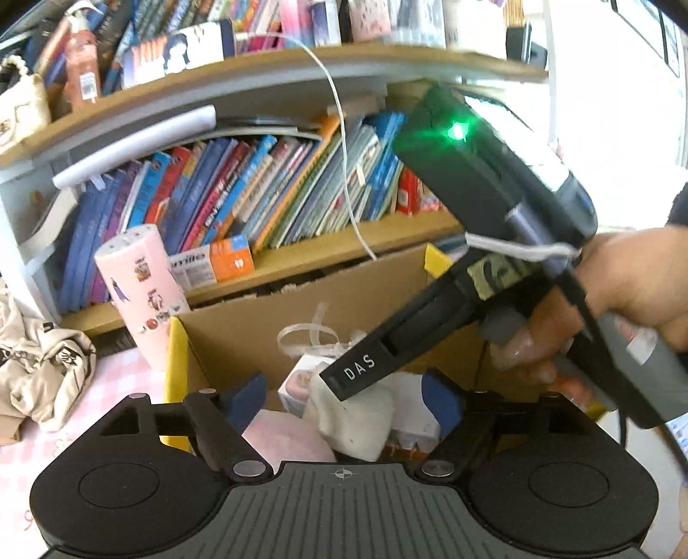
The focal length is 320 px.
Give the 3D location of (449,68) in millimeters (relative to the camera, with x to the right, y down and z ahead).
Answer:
(176, -384, 419)

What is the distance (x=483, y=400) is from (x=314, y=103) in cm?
55.6

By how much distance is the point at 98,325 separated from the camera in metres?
0.370

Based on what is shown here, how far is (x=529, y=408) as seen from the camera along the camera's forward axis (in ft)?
0.270

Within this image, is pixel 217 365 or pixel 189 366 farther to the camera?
pixel 217 365

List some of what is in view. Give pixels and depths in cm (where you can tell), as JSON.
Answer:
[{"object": "green light", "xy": [458, 131], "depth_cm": 8.9}, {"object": "white sponge block", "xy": [353, 419]}]

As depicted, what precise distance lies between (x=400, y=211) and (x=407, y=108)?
197 millimetres

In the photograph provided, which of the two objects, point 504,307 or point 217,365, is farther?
point 217,365

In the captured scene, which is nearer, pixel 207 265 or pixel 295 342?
pixel 295 342

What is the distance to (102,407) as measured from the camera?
0.296 m

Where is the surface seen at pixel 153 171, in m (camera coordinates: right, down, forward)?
(-0.267, -0.175, 0.366)

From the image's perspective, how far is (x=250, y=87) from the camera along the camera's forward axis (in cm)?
38.9

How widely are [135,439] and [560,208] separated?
0.135 m

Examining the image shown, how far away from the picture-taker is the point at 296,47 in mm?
311

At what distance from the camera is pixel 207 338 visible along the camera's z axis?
0.844 ft

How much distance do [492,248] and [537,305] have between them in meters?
0.044

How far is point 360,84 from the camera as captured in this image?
1.684ft

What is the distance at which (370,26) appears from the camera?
313mm
